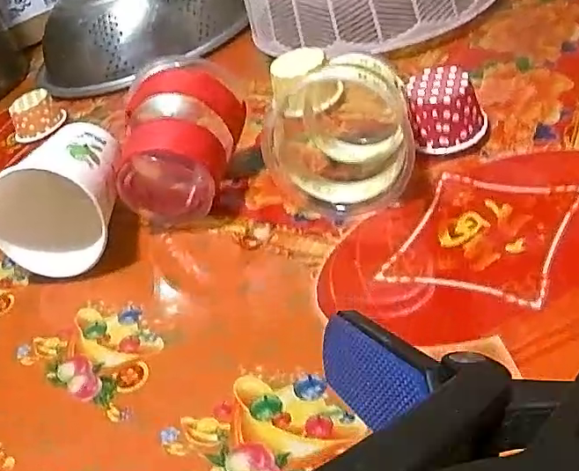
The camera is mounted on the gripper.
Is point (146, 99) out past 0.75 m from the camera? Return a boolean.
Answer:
false
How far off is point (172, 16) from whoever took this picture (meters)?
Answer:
0.534 m
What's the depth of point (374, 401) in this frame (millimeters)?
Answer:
114 mm
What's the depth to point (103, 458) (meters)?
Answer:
0.249 m
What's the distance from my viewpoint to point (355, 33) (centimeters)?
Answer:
42.9 cm
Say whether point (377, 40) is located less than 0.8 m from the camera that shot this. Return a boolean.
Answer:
true
